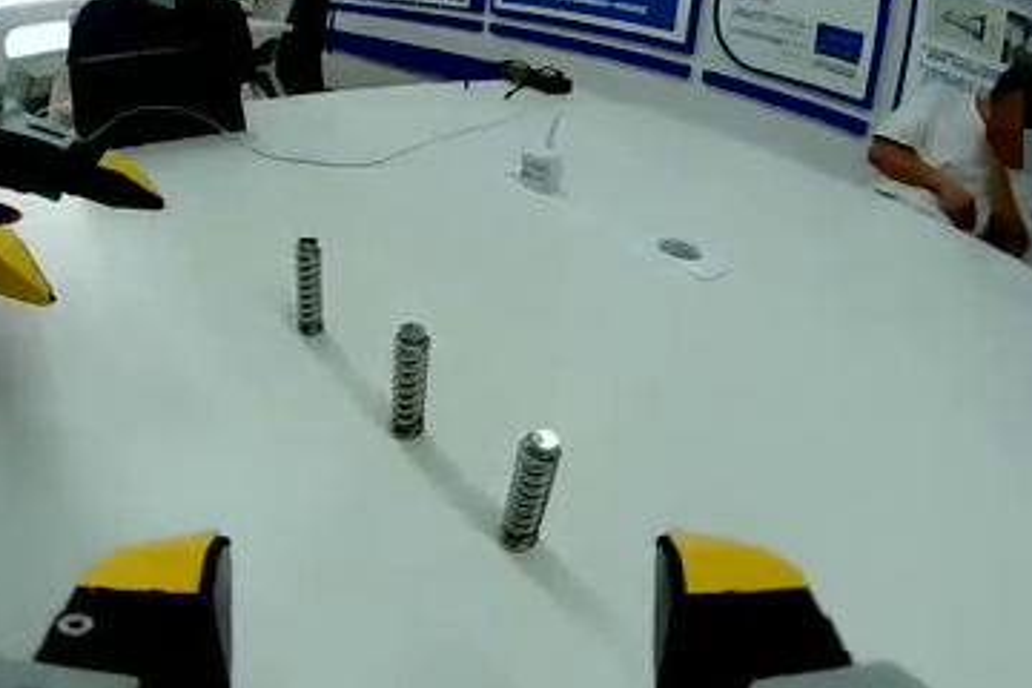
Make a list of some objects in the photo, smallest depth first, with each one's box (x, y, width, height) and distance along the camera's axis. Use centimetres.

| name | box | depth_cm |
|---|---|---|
| metal spring | [502, 430, 60, 120] | 19.8 |
| metal spring | [390, 324, 40, 115] | 25.4 |
| metal spring | [295, 238, 29, 97] | 32.6 |
| white glue bottle | [519, 115, 43, 80] | 58.5 |

